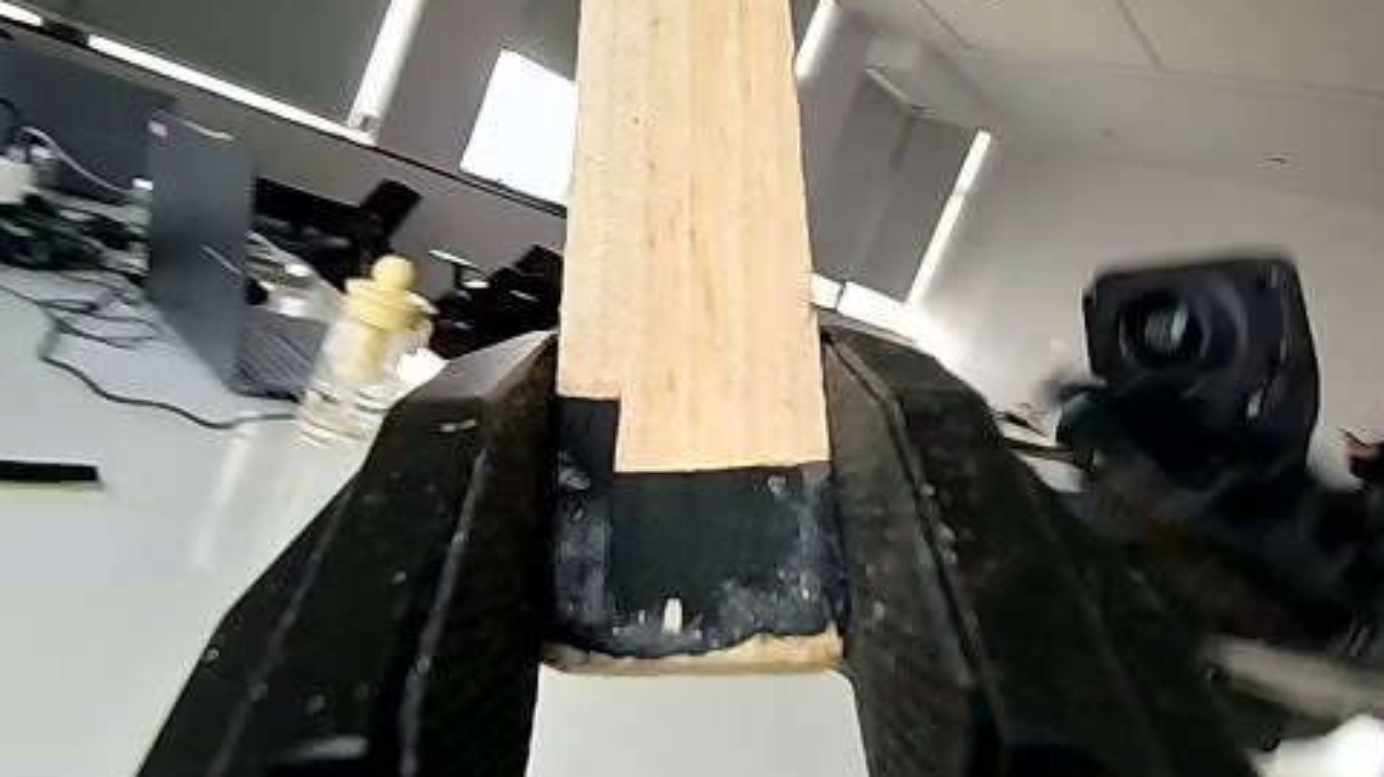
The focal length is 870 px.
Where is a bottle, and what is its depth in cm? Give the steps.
Pixel: (384, 320)
Endpoints: (334, 435), (407, 260)
Size in pixels = √((407 − 334)² + (435 − 260)²) = 190 px
Actual size ≈ 17.6 cm
Depth = focal length × actual size / size in pixels = 870 × 17.6 / 190 = 80.6 cm
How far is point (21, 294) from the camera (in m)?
0.894
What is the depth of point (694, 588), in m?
0.085
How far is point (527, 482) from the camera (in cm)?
8.1
